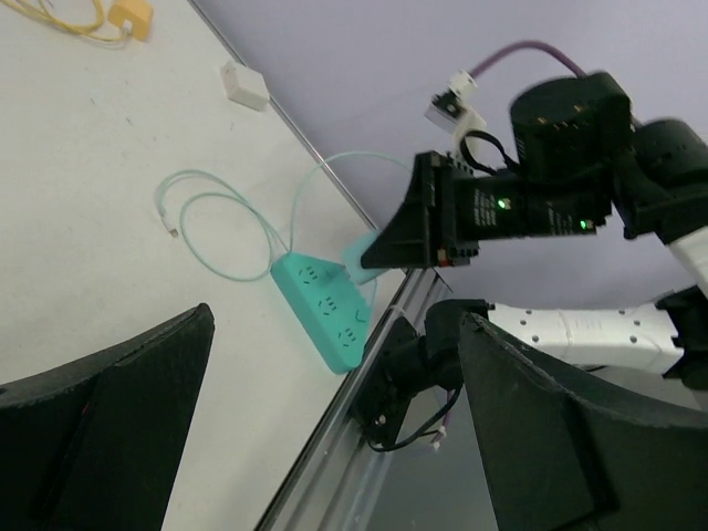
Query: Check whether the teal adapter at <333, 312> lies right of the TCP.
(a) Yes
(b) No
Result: b
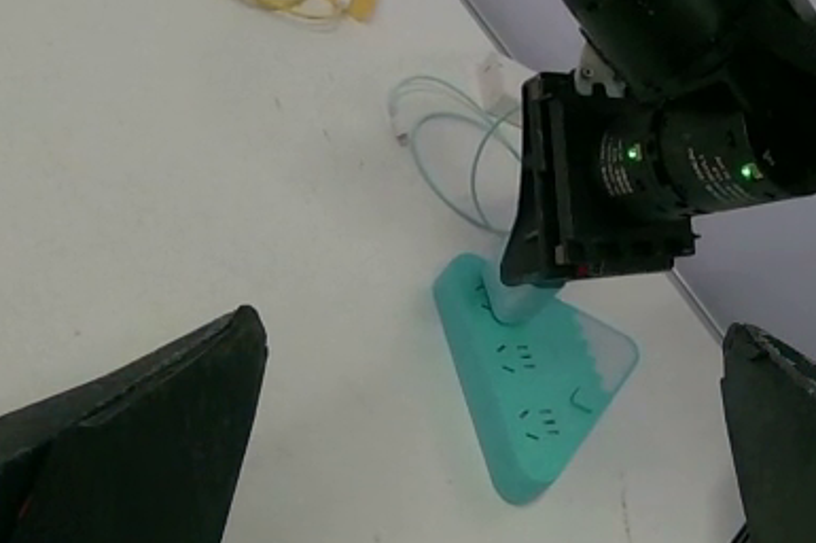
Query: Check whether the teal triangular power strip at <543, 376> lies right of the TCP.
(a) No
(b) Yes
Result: b
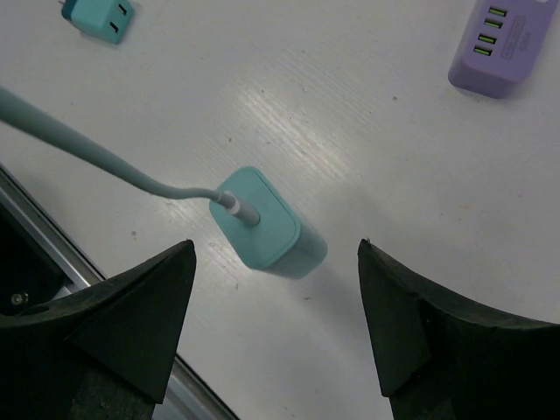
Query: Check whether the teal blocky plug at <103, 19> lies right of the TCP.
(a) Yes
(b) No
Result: b
